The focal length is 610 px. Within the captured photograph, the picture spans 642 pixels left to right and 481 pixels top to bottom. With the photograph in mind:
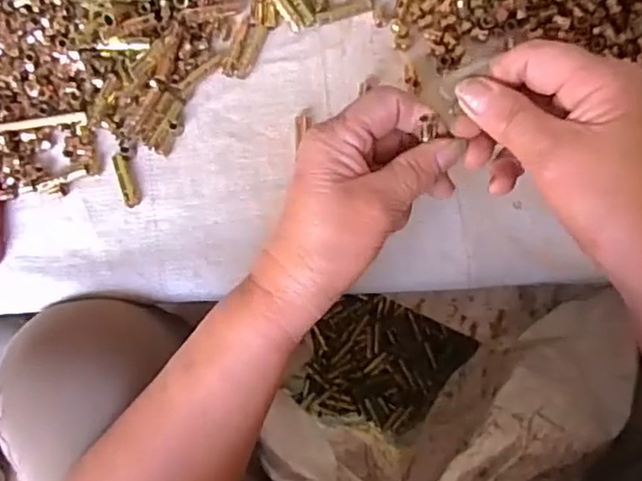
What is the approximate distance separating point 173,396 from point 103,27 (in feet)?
0.851

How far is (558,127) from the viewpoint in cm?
29.5

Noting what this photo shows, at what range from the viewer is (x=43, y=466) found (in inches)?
14.99

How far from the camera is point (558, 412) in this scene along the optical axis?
44.5cm

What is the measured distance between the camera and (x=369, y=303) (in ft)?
2.506

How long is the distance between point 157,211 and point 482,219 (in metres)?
0.223

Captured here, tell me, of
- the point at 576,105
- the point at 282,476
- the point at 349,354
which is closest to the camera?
the point at 576,105

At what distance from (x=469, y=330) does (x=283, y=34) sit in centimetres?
29.9

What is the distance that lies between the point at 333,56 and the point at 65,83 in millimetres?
191

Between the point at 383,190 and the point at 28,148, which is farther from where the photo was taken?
the point at 28,148

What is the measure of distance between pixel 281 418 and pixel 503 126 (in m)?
0.265

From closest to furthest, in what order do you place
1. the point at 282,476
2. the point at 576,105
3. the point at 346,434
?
1. the point at 576,105
2. the point at 282,476
3. the point at 346,434

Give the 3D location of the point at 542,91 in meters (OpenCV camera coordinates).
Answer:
(0.107, -0.072, 0.312)

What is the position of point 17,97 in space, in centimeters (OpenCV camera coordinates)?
(-22.1, -10.2, 44.5)

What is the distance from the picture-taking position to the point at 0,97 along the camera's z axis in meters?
0.444

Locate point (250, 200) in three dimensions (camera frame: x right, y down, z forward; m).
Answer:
(-0.050, -0.027, 0.428)

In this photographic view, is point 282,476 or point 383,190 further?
point 282,476

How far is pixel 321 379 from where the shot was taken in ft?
2.519

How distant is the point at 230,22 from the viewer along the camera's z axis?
0.447 m

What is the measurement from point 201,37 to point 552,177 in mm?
267

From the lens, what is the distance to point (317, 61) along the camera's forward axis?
440 mm

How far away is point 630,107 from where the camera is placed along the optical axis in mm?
292

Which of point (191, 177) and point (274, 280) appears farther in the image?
point (191, 177)
